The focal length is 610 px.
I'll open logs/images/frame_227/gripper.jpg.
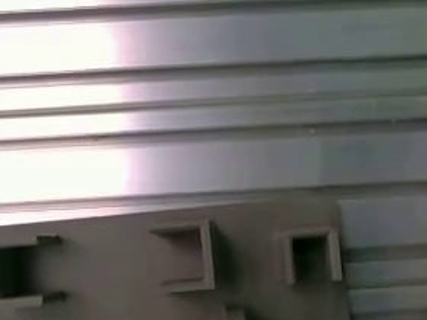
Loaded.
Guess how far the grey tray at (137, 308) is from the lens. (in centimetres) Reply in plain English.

The depth is 35.8 centimetres.

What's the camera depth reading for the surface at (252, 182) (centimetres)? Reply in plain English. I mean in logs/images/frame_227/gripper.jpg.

Estimated at 37.4 centimetres.

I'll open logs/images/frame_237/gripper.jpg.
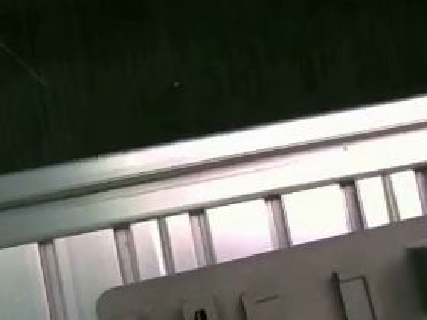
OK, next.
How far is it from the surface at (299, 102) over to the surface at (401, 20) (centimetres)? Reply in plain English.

Estimated: 24.9 centimetres.

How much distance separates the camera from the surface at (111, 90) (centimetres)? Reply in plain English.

That's 112.8 centimetres.

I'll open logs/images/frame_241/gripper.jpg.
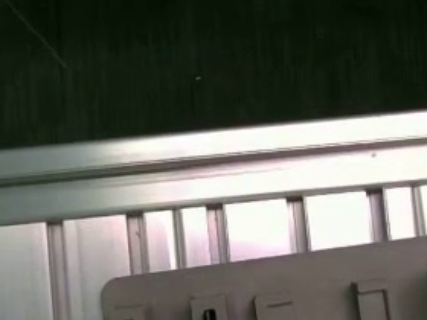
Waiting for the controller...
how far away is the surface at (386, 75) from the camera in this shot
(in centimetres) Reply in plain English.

Estimated at 110.3 centimetres.

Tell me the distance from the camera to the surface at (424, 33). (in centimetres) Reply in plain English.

Its depth is about 111.6 centimetres.

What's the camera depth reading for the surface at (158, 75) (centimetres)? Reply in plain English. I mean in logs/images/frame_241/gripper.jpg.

Close to 111.7 centimetres.

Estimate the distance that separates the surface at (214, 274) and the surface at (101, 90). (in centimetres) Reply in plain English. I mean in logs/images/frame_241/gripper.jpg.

The distance is about 87.2 centimetres.

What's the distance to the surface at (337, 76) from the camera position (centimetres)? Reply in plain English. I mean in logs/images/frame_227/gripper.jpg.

That's 38.2 centimetres.

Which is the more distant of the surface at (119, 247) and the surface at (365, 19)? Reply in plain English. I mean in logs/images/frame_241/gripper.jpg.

It's the surface at (365, 19).

